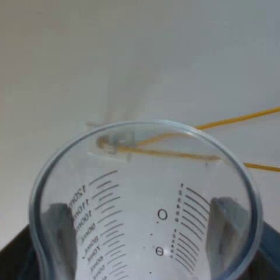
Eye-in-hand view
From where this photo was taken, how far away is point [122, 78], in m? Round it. 0.71 m
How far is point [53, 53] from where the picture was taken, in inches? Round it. 26 in
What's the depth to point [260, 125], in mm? 801 mm
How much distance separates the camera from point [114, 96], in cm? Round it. 71 cm
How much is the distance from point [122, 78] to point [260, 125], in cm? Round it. 33 cm
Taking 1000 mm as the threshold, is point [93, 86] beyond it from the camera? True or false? false
